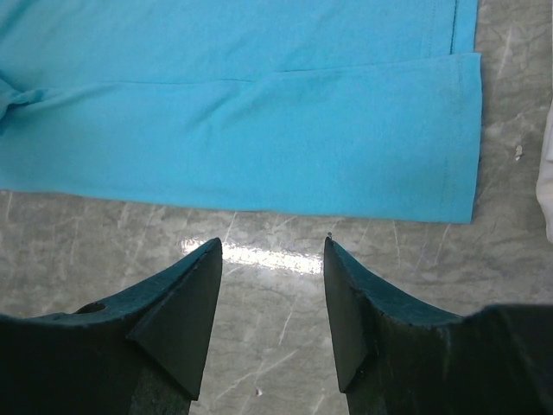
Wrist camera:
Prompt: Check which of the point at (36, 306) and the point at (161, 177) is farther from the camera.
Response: point at (36, 306)

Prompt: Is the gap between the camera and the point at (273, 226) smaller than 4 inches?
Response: Nope.

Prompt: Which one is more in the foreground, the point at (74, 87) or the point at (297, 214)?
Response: point at (297, 214)

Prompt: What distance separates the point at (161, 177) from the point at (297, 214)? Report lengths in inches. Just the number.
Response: 5

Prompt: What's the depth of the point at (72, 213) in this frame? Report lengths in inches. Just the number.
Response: 13

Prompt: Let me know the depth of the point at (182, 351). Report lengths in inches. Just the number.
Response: 4

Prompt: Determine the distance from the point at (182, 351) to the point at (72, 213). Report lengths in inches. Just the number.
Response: 12

